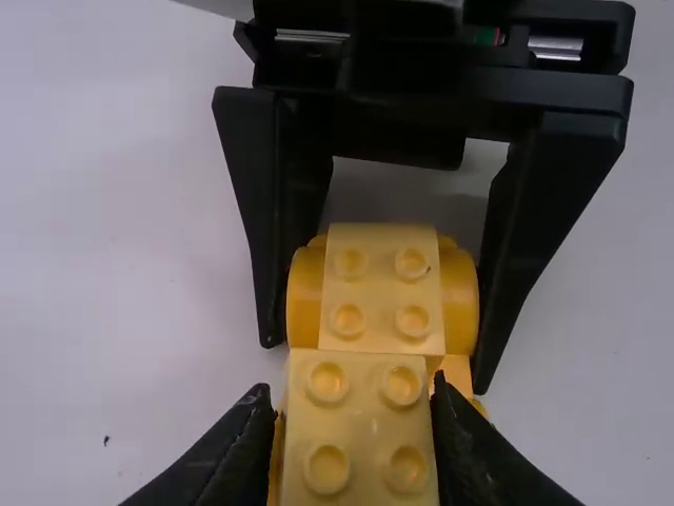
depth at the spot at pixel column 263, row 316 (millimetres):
130
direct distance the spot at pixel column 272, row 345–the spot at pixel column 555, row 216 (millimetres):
93
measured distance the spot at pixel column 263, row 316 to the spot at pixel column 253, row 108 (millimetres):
62
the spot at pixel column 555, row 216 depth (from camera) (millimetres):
99
